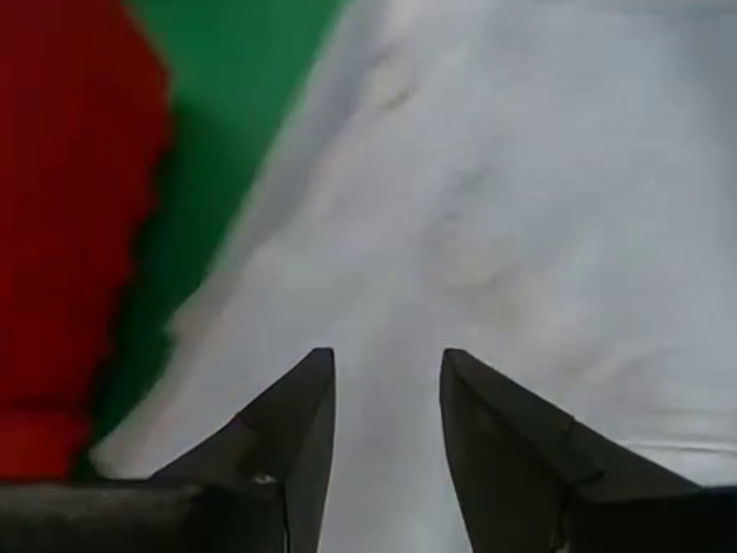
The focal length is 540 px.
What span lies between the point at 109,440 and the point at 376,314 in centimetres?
12.4

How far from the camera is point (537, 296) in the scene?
0.694 feet

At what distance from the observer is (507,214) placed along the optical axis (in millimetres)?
223

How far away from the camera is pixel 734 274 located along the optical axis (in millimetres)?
201

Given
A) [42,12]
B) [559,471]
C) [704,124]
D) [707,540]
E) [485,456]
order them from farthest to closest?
1. [704,124]
2. [42,12]
3. [485,456]
4. [559,471]
5. [707,540]

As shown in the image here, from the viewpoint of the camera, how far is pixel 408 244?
0.226m

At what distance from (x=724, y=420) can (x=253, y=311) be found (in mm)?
176

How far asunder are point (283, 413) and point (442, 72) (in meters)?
0.209

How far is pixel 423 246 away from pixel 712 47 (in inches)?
5.64

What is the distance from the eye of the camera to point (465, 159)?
23.3cm

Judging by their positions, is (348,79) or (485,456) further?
(348,79)

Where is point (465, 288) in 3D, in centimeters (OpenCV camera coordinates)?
(3.8, 0.5, 21.7)

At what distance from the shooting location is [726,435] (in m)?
0.181

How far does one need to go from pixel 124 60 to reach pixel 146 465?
0.533ft

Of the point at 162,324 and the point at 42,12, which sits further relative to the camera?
the point at 162,324

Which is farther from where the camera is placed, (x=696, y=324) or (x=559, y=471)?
(x=696, y=324)

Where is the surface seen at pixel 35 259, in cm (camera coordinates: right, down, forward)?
(-11.0, -0.6, 17.2)

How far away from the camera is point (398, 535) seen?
0.195 meters

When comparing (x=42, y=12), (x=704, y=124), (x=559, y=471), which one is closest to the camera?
(x=559, y=471)

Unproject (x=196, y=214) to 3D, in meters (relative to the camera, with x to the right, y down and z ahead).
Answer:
(-0.079, -0.028, 0.245)

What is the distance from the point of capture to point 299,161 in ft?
0.821

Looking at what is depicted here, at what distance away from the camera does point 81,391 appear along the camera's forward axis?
0.679 ft

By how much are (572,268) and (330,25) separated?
0.164m
